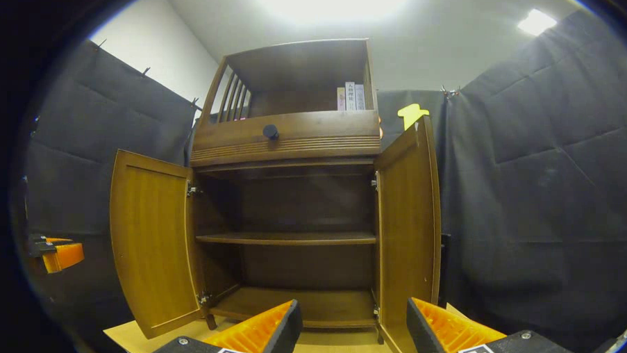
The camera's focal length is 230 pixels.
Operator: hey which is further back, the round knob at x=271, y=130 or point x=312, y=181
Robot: Point x=312, y=181.
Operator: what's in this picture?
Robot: A brown wooden cabinet with both lower doors swung open and empty shelves inside, a few books or boxes in the top compartment, dark sheets hung around it, and orange gripper fingers in the foreground.
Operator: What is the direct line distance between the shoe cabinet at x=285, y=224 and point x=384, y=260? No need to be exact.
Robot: Approximately 512 millimetres.
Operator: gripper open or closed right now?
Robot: open
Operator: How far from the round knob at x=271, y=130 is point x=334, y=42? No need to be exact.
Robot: Approximately 528 millimetres.
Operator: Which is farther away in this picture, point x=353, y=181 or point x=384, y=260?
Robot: Point x=353, y=181.
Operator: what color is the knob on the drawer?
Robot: black
